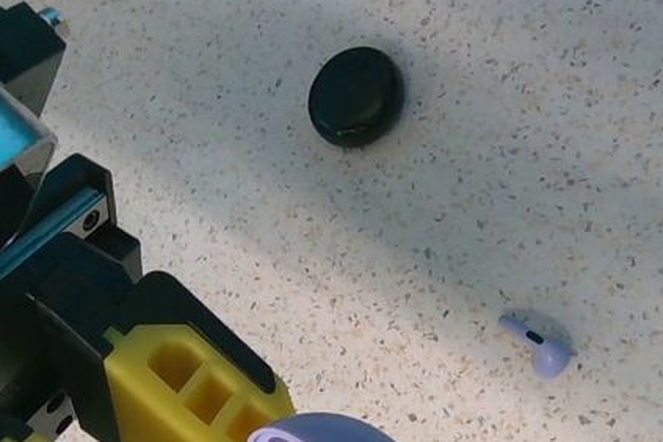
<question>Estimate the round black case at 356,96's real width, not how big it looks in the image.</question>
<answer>4.8 centimeters</answer>
